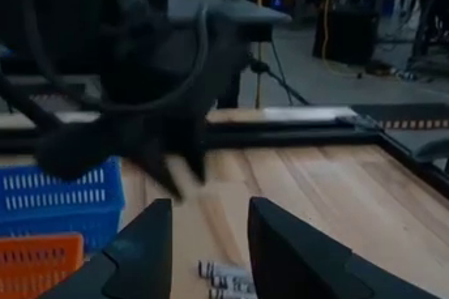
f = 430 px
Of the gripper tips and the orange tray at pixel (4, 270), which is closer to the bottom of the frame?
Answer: the orange tray at pixel (4, 270)
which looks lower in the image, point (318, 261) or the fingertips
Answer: point (318, 261)
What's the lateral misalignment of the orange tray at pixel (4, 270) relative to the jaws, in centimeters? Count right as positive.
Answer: -16
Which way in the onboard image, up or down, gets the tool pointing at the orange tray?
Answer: down
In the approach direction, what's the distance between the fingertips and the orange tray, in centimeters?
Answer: 22
